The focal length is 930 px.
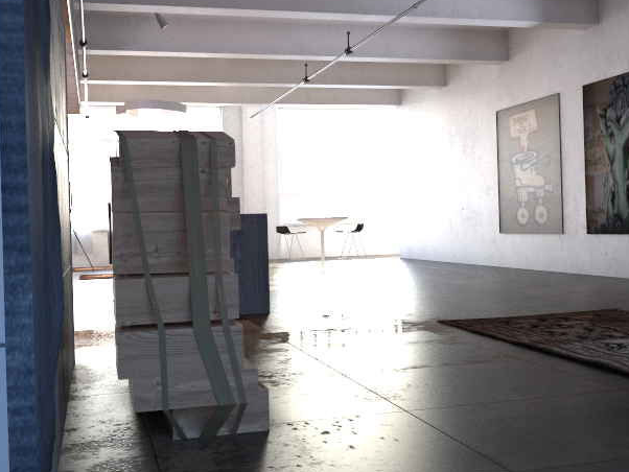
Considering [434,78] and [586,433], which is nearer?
[586,433]

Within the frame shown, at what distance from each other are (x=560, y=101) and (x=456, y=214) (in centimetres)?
462

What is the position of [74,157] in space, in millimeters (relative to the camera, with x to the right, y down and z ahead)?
(-5504, -1826, 21918)

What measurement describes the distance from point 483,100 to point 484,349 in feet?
36.1

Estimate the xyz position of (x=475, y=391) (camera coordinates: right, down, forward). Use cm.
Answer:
(79, 76, 450)

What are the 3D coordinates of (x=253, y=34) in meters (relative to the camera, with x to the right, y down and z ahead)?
(-0.93, -3.08, 14.25)

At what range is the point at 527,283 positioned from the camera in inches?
457

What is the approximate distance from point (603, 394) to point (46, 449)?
307cm

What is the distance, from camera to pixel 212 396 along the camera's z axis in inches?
141

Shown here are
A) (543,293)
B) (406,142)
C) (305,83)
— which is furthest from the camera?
(406,142)

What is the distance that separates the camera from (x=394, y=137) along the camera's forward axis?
2396 cm

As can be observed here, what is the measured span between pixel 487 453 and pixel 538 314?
4.68 meters

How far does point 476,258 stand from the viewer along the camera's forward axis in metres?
16.8

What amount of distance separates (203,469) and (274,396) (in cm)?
134

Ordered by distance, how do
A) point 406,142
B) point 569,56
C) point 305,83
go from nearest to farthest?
point 569,56
point 305,83
point 406,142

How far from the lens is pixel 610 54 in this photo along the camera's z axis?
1212 centimetres

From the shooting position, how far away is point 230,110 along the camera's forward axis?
2271 cm

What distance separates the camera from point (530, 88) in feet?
47.5

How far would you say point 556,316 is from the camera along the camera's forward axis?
24.6 feet

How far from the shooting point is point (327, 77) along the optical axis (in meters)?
17.5

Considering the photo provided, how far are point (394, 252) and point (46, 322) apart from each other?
71.8 feet

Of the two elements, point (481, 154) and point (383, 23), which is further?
point (481, 154)

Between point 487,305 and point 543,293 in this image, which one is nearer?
point 487,305
